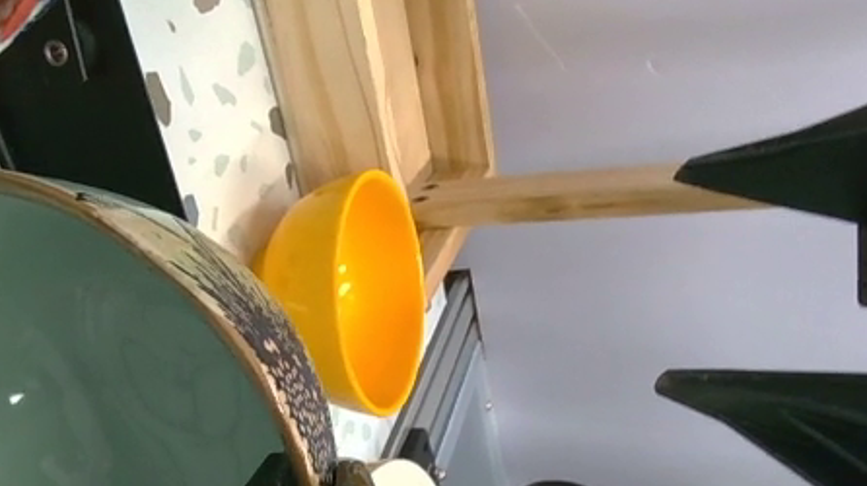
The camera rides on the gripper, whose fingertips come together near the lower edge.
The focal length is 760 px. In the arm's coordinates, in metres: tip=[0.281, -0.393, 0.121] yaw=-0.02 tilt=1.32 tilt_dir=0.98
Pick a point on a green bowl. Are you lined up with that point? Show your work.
Green bowl: at (105, 370)
Going straight down, the gripper lands at: (17, 464)
Error right in the image ≈ 0.000 m
Error up in the image ≈ 0.022 m
Image right, in the arm's axes = (cos(yaw), sin(yaw)) = (cos(-0.02), sin(-0.02)) = (1.000, -0.020)
Image up, in the arm's axes = (-sin(yaw), cos(yaw)) = (0.020, 1.000)
Move = error right · image right + error up · image up = 0.000 · (1.000, -0.020) + 0.022 · (0.020, 1.000) = (0.000, 0.022) m
Goal = tip + move = (0.281, -0.393) + (0.000, 0.022) = (0.281, -0.371) m
Distance to move = √(0.000² + 0.022²) = 0.022 m
Lined up (within 0.02 m)? 0.022 ≥ 0.02, so no
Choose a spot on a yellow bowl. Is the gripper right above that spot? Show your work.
Yellow bowl: at (366, 275)
Going straight down, the gripper lands at: (17, 464)
Error right in the image ≈ 0.215 m
Error up in the image ≈ 0.088 m
Image right, in the arm's axes = (cos(yaw), sin(yaw)) = (cos(-0.02), sin(-0.02)) = (1.000, -0.020)
Image up, in the arm's axes = (-sin(yaw), cos(yaw)) = (0.020, 1.000)
Move = error right · image right + error up · image up = 0.215 · (1.000, -0.020) + 0.088 · (0.020, 1.000) = (0.217, 0.084) m
Goal = tip + move = (0.281, -0.393) + (0.217, 0.084) = (0.498, -0.309) m
Distance to move = √(0.217² + 0.084²) = 0.233 m
Lined up (within 0.02 m)? 0.233 ≥ 0.02, so no
